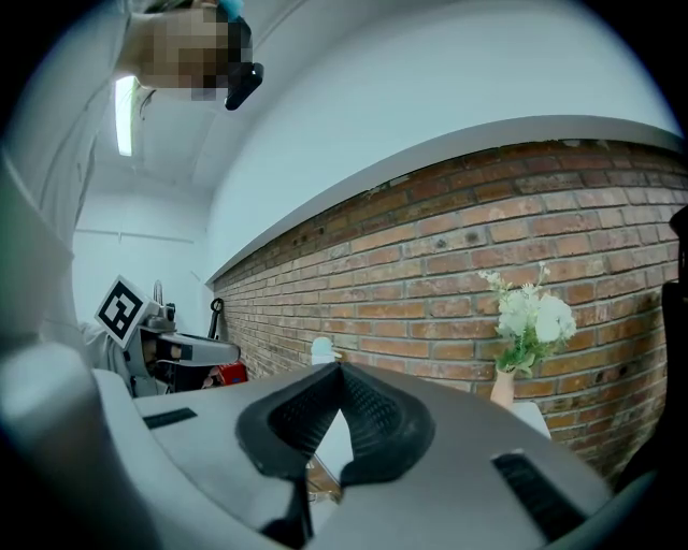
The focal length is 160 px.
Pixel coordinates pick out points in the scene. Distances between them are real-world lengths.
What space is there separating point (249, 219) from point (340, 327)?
32.05 inches

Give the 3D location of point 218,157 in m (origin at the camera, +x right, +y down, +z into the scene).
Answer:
(-1.601, -1.547, 1.489)

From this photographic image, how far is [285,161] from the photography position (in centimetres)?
66.3

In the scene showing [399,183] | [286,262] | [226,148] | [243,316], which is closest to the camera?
[399,183]

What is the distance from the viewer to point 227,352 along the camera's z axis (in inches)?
6.81

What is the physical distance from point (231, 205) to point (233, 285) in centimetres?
75.4

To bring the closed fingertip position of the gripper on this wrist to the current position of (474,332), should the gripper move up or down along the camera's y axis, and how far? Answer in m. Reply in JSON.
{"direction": "down", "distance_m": 0.085}

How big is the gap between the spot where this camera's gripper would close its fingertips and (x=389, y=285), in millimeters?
413

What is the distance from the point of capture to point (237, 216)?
1046 millimetres

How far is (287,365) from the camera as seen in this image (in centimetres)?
81.4

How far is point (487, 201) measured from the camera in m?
0.325

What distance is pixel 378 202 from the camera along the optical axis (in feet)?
1.729

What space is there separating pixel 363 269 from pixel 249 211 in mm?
822

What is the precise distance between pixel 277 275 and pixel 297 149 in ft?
2.149

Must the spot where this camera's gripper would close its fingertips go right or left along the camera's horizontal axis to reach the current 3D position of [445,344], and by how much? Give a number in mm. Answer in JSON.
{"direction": "right", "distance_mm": 279}

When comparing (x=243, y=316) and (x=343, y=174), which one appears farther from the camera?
(x=243, y=316)

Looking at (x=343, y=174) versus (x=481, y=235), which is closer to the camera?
(x=481, y=235)

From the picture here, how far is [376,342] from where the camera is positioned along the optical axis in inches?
19.88

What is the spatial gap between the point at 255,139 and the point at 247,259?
105.8 centimetres

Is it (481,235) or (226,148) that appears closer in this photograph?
(481,235)

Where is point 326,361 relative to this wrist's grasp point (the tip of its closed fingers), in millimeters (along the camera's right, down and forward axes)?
(-53, 229, 408)

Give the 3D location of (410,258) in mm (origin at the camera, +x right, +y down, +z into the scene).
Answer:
(194, -58, 459)

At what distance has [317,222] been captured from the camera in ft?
2.332

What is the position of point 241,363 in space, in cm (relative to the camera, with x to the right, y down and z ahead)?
(-94.6, 78.9, 125.8)

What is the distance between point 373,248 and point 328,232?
23.0 centimetres

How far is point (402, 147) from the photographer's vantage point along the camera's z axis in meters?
0.332

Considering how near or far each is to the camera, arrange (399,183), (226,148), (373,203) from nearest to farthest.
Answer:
(399,183) < (373,203) < (226,148)
